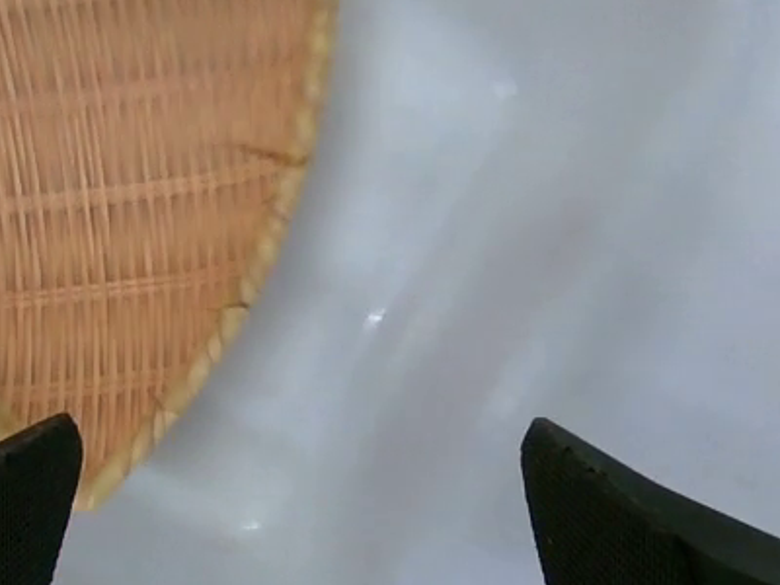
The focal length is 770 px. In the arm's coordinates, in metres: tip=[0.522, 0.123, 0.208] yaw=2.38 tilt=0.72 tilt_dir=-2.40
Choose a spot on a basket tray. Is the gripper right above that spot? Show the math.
Basket tray: at (32, 106)
Where the gripper would land: (292, 313)
Gap right in the image: about -0.103 m
Gap up in the image: about 0.084 m
Image right, in the arm's axes = (cos(yaw), sin(yaw)) = (cos(2.38), sin(2.38)) = (-0.724, 0.690)
Image up, in the arm's axes = (-sin(yaw), cos(yaw)) = (-0.690, -0.724)
Move = gap right * image right + gap up * image up = -0.103 * (-0.724, 0.690) + 0.084 * (-0.690, -0.724) = (0.017, -0.132) m
Target = tip + move = (0.522, 0.123) + (0.017, -0.132) = (0.539, -0.009) m
Length of the move = sqrt(0.017^2 + (-0.132)^2) = 0.133 m
Lined up (within 0.02 m)? 0.133 >= 0.02, so no
